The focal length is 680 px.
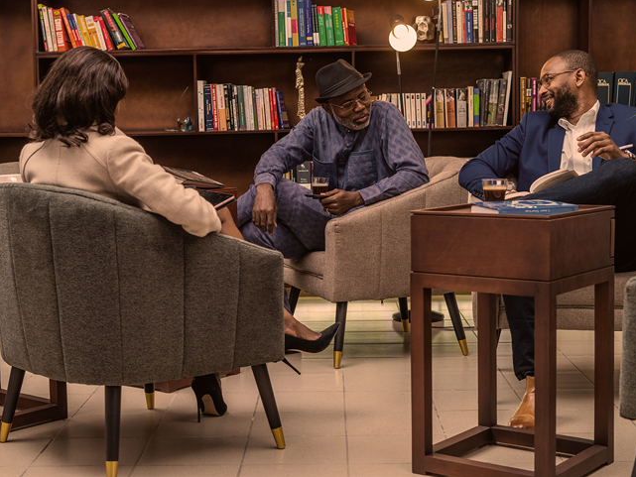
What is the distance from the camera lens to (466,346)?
2.85 metres

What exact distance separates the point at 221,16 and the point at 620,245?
293 centimetres

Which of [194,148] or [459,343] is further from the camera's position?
[194,148]

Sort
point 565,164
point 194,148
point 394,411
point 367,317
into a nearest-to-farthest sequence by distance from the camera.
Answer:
1. point 394,411
2. point 565,164
3. point 367,317
4. point 194,148

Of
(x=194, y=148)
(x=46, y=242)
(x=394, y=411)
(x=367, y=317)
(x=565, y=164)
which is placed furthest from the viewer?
(x=194, y=148)

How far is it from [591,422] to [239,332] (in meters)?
1.10

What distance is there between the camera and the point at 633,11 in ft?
13.6

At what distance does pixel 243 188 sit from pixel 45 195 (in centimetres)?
286

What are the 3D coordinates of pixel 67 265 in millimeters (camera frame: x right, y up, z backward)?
(-564, -60, -1531)

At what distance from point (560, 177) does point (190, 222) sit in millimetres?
1212

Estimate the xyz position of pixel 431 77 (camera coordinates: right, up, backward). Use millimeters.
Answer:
(709, 1007, -4252)

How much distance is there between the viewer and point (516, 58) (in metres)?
3.93

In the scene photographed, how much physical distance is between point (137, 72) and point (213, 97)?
611 millimetres

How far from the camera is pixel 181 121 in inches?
161

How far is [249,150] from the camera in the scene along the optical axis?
432 centimetres

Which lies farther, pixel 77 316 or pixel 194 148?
pixel 194 148

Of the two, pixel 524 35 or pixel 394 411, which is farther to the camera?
pixel 524 35

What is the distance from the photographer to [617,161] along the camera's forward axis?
202 centimetres

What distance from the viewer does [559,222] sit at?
1.46 metres

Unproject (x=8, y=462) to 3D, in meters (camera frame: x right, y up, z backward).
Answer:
(-0.81, -0.59, -1.78)

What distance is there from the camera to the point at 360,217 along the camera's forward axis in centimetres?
261

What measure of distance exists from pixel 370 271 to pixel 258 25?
2.21m

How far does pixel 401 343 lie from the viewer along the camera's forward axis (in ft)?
10.1
